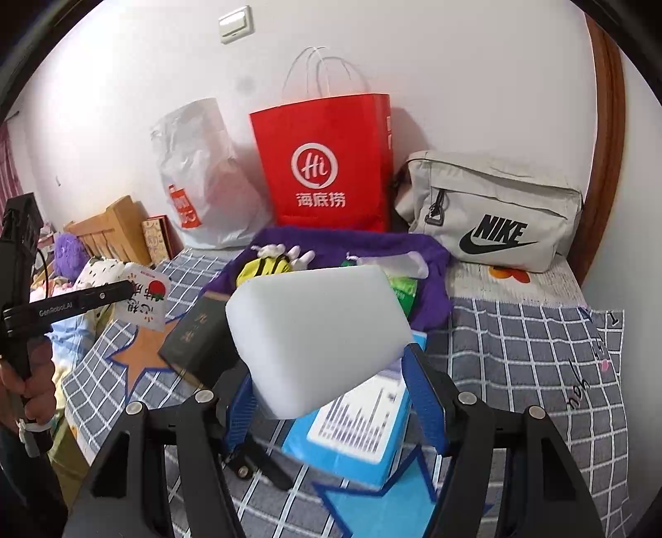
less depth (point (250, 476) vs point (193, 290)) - point (250, 476)
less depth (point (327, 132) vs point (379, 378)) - point (379, 378)
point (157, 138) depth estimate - 0.346 m
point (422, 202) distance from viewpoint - 0.410 m
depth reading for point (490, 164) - 0.339 m
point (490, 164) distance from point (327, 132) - 0.276 m
